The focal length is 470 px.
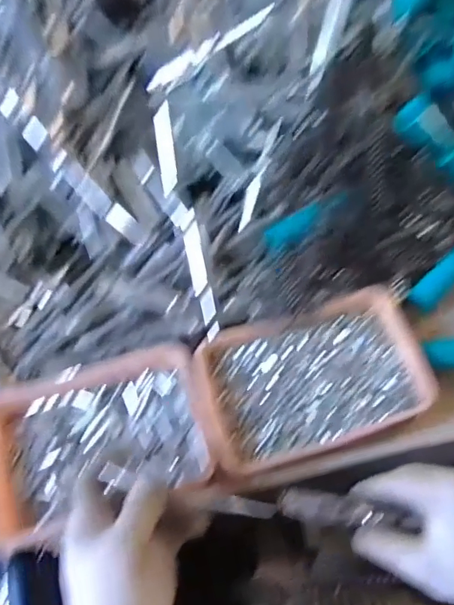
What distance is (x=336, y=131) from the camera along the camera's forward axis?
20.27 inches

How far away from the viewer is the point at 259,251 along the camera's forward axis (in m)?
0.52

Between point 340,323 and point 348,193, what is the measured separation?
13.4 centimetres

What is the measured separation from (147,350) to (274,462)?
0.552ft

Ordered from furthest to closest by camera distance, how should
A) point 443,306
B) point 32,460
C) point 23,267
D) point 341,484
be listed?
point 23,267
point 443,306
point 32,460
point 341,484

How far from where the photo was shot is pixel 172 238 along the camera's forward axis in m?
0.54

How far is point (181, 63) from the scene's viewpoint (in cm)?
52.5

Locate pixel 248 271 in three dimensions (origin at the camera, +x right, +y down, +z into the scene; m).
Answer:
(0.025, -0.029, 0.507)

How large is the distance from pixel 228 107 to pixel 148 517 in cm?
40.1

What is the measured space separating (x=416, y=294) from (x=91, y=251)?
1.101ft

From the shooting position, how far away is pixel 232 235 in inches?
21.37

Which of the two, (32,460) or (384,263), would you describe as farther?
(384,263)

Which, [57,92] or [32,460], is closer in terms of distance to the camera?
[32,460]

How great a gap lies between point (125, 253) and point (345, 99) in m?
0.27

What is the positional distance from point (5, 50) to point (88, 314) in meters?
0.24

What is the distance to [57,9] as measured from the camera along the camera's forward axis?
532 millimetres

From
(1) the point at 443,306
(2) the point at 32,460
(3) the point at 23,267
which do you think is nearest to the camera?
(2) the point at 32,460

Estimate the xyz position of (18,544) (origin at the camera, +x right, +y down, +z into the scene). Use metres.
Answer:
(-0.189, 0.221, 0.422)

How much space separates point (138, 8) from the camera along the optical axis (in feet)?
1.76

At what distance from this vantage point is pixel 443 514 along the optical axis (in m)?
0.29

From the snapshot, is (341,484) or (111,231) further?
(111,231)

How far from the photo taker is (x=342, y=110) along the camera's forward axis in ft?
1.68

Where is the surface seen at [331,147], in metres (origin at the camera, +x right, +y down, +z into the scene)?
(0.110, -0.154, 0.514)
